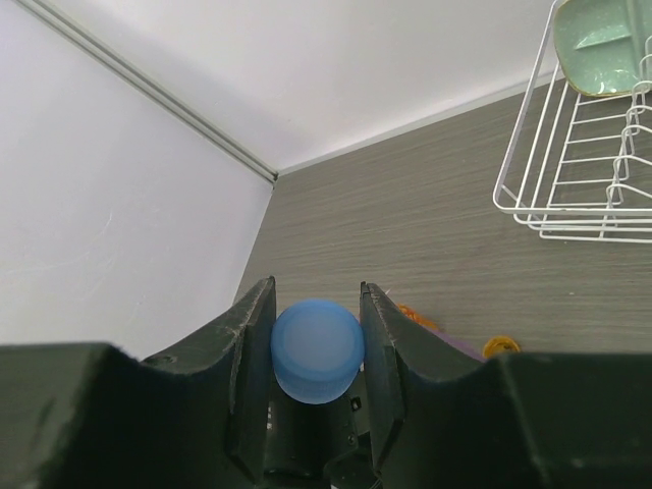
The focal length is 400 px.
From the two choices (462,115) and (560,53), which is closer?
(560,53)

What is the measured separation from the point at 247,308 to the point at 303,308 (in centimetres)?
2.6

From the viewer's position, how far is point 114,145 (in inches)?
32.49

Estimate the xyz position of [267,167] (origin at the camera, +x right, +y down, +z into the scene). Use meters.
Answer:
(-0.161, -0.205, 1.071)

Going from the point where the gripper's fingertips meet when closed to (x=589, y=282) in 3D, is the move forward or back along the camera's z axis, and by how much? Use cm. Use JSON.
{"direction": "forward", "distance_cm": 27.5}

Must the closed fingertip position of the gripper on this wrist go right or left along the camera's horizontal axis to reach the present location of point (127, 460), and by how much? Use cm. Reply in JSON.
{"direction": "left", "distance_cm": 1.9}

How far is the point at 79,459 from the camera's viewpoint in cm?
3.4

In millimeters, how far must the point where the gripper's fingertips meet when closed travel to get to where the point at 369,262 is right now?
523

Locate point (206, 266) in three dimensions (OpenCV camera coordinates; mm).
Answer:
(-287, 53, 945)

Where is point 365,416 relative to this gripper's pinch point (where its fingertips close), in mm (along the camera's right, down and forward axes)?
(26, 87, 92)

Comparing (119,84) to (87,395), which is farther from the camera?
(119,84)

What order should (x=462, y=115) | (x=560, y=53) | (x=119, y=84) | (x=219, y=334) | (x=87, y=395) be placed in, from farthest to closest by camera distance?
(x=119, y=84) → (x=462, y=115) → (x=560, y=53) → (x=219, y=334) → (x=87, y=395)

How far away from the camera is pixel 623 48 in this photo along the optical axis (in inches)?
17.46

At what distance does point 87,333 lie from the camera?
760 millimetres

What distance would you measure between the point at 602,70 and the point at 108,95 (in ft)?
2.846

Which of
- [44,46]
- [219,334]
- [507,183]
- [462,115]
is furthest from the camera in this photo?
[44,46]

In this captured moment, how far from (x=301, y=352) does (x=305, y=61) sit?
69.6 centimetres

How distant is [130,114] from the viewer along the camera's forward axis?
2.801 feet

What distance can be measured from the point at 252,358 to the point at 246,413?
12 millimetres

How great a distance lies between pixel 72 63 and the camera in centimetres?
78.3

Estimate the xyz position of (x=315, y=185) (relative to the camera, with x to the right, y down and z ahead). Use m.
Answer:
(-0.027, -0.130, 0.897)

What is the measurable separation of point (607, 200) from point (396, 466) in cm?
47.7

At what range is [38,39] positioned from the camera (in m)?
0.746

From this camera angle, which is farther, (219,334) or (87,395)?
(219,334)

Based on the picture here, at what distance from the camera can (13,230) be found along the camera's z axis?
69.5cm

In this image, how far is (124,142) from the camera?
84.0 centimetres

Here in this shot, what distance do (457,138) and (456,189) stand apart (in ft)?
0.354
